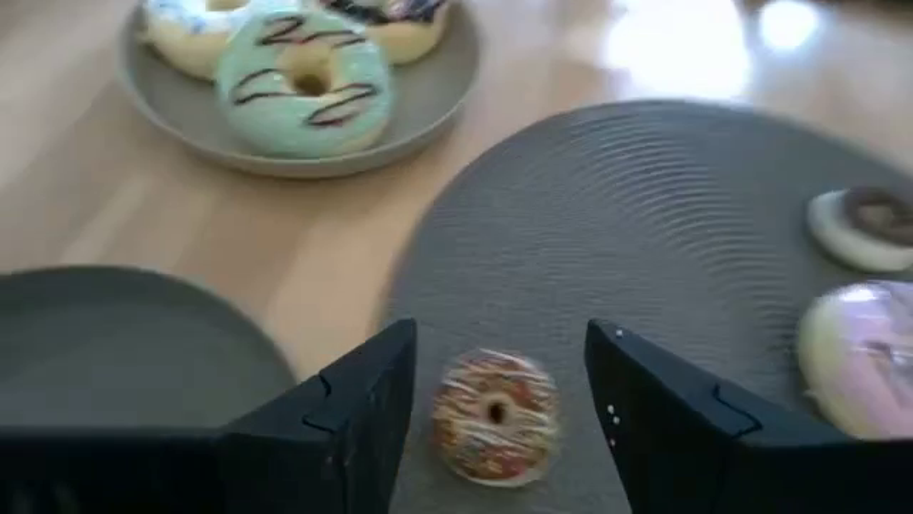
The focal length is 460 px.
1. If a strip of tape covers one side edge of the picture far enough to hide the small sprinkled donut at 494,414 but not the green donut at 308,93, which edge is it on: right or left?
right
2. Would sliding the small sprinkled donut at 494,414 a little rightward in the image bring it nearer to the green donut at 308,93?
no
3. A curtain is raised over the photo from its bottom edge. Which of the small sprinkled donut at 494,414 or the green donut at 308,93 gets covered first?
the small sprinkled donut
